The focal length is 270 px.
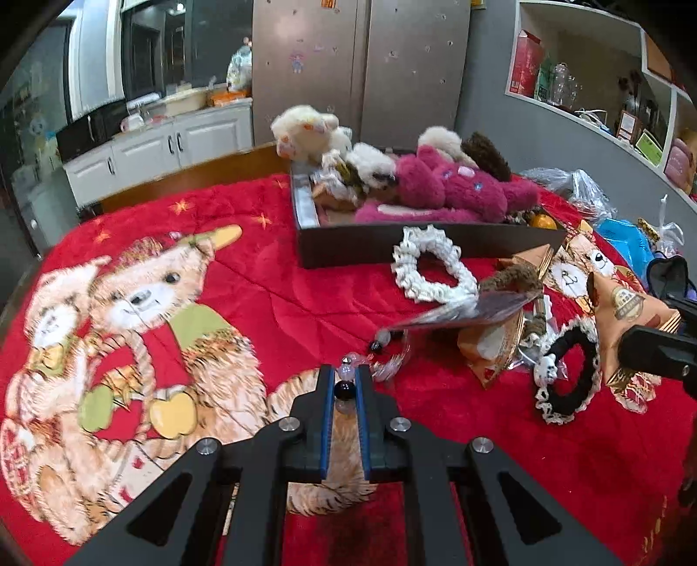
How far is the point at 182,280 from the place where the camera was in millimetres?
192

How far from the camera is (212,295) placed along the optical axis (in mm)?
185

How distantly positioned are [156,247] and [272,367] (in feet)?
0.62

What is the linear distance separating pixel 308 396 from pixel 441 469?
0.191 feet

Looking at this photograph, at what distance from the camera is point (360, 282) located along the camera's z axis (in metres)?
0.20

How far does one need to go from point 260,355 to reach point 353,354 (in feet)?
0.19

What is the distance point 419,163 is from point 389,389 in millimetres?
178

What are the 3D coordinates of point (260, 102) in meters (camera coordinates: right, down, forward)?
(-0.319, -0.760, 0.787)

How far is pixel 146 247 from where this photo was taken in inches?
8.72

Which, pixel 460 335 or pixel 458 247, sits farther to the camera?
pixel 458 247

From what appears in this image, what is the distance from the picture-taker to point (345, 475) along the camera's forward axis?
112mm

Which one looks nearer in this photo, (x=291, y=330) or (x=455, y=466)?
(x=455, y=466)

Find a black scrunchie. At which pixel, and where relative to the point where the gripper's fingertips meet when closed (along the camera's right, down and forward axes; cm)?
(566, 374), offset (17.5, 2.3, 1.8)

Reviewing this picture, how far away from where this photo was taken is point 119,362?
13.5cm

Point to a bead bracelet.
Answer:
(380, 348)

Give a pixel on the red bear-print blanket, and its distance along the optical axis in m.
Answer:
(261, 278), 0.200 m

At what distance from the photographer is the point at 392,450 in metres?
0.07

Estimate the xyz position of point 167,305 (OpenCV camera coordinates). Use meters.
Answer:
(-0.135, 0.004, 0.174)

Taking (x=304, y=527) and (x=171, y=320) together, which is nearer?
(x=304, y=527)

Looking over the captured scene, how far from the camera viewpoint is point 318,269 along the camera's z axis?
20.9 cm
